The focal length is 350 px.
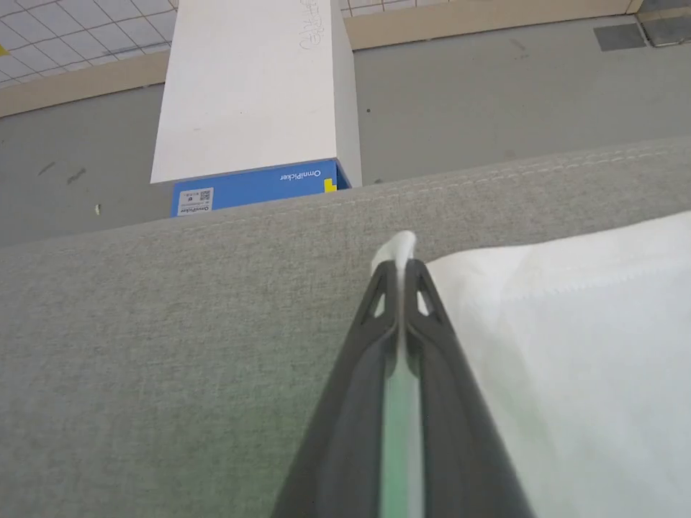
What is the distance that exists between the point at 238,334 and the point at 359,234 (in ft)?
0.178

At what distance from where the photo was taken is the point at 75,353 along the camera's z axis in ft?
0.448

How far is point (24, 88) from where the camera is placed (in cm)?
62.8

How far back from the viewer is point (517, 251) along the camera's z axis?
0.118m

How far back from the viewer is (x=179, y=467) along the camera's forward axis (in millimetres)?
114

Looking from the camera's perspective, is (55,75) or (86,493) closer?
(86,493)

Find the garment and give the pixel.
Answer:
(648, 346)

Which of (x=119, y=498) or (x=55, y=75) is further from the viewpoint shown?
(x=55, y=75)

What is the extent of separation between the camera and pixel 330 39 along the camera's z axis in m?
0.416

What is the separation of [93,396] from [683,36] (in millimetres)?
770

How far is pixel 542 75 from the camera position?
48.8cm

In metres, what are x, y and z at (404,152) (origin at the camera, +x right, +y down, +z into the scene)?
(0.085, -0.155, 0.508)

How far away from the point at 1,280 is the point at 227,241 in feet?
0.343

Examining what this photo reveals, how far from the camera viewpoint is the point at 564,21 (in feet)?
1.640

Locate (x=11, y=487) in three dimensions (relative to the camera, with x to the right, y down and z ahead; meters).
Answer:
(-0.111, 0.076, 0.126)

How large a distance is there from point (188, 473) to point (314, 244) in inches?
3.21

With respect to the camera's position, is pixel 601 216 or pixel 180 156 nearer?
pixel 601 216

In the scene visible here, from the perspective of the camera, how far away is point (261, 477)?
10.7 centimetres
